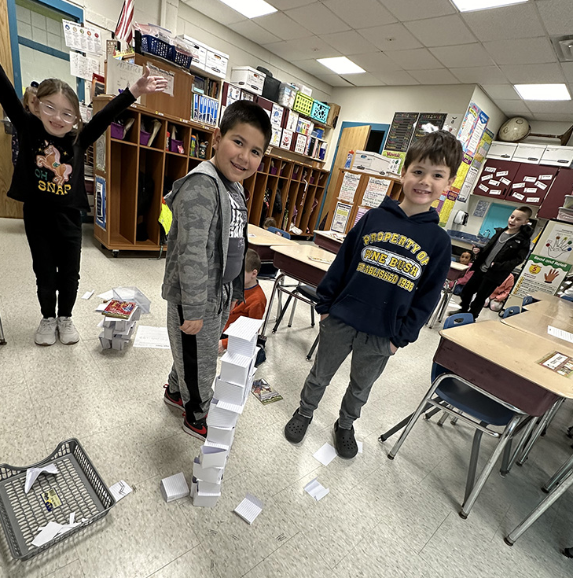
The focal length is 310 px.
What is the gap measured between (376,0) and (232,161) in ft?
11.1

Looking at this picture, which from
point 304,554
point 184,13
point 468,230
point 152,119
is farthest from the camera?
point 468,230

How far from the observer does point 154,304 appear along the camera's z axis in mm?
2508

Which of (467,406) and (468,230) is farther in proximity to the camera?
(468,230)

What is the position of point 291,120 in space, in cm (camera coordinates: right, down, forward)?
(8, -288, 527)

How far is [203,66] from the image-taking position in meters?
3.85

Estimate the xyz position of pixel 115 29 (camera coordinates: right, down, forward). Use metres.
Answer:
(-1.88, -2.85, 3.32)

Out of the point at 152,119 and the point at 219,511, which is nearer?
the point at 219,511

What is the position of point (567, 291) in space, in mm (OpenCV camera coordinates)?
(2781, 20, 3161)

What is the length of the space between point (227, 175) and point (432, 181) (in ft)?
2.43

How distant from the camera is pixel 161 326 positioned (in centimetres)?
223

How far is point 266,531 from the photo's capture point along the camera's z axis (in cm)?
112

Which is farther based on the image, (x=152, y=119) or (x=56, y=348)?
(x=152, y=119)

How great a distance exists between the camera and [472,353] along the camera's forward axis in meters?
1.30

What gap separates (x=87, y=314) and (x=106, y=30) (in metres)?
3.54

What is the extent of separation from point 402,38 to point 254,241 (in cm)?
337

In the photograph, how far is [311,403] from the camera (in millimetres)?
1539

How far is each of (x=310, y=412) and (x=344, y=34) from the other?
4.55 metres

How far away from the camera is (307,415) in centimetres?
156

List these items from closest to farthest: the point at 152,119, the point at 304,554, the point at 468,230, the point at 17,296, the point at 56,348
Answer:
the point at 304,554 < the point at 56,348 < the point at 17,296 < the point at 152,119 < the point at 468,230

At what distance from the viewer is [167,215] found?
223cm

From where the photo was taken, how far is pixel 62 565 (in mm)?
902

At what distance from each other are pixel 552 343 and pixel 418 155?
133cm
